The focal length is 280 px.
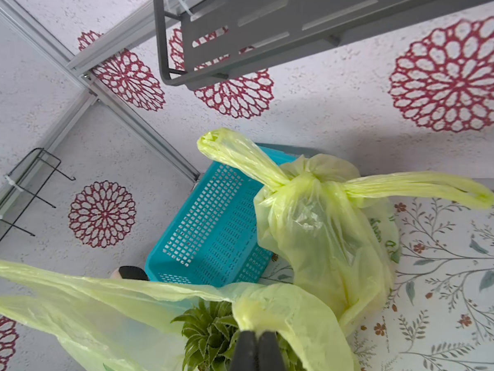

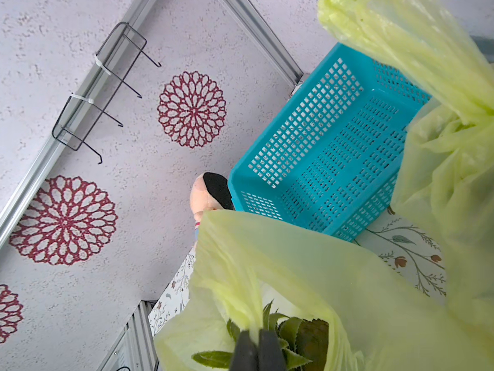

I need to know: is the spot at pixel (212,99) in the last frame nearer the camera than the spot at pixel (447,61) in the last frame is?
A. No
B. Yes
A. No
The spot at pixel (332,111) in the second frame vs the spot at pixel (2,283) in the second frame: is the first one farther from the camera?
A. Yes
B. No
B. No
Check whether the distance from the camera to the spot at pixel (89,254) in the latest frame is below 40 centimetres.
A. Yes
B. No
B. No
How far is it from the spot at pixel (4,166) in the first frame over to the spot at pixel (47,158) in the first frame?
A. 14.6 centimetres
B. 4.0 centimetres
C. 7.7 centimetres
C. 7.7 centimetres
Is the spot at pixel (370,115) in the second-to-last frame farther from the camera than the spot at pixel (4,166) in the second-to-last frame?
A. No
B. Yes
A. No
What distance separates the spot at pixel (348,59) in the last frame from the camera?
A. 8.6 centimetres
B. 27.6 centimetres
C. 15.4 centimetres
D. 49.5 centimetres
D. 49.5 centimetres
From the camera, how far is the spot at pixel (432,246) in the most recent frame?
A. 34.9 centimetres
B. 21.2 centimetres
A. 34.9 centimetres
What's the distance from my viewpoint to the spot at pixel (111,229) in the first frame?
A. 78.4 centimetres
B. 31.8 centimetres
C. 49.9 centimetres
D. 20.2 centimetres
A. 78.4 centimetres
